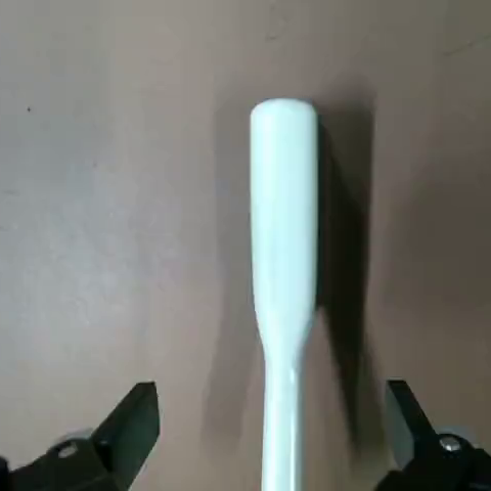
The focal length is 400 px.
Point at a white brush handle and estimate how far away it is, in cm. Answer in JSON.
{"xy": [282, 123], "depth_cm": 21.7}
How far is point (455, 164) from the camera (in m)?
0.27
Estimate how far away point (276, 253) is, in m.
0.23
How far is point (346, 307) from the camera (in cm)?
28.8
